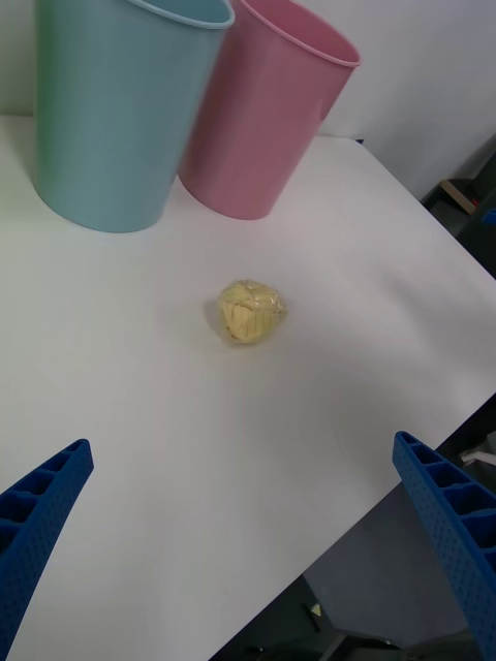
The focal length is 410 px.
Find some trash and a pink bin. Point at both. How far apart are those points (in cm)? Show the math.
Trash: at (249, 312), depth ≈ 39.4 cm
Pink bin: at (265, 112), depth ≈ 44.8 cm
Offset across the image ≈ 22.6 cm
Depth offset = 44.8 - 39.4 = 5.4 cm
Distance = √(offset across the image² + depth offset²) = √(22.6² + 5.4²) = 23.2 cm
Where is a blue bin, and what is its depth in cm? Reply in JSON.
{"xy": [118, 104], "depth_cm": 33.8}
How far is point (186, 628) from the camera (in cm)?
26.8
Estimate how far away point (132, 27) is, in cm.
29.3
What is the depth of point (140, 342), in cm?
38.2
